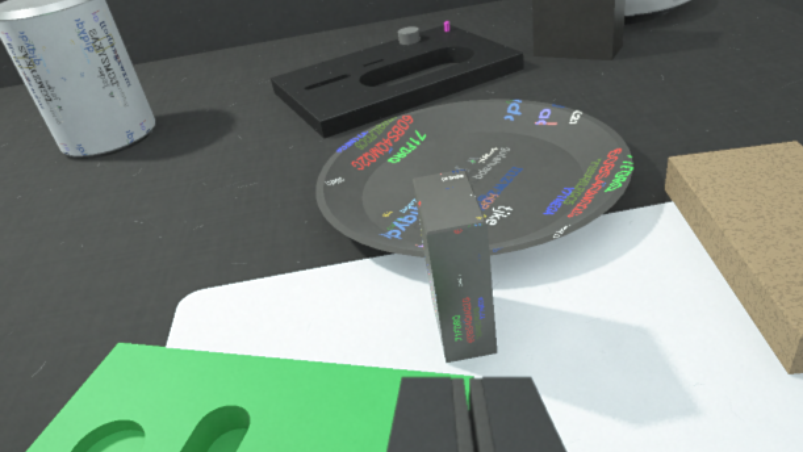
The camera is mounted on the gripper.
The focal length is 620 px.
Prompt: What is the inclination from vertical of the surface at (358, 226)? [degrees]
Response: 60°.

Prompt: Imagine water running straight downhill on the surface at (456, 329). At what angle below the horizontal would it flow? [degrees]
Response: 90°.

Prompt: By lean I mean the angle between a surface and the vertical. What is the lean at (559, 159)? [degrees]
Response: 90°.

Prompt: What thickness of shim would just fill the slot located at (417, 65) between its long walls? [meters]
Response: 0.044 m.

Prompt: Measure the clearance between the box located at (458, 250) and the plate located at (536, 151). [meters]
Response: 0.007 m.

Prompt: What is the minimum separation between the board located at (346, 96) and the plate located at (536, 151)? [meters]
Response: 0.039 m.

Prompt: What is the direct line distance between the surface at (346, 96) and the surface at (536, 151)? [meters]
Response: 0.165 m.

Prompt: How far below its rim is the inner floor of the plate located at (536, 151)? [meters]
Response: 0.012 m.

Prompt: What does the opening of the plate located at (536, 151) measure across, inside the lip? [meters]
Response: 0.170 m.

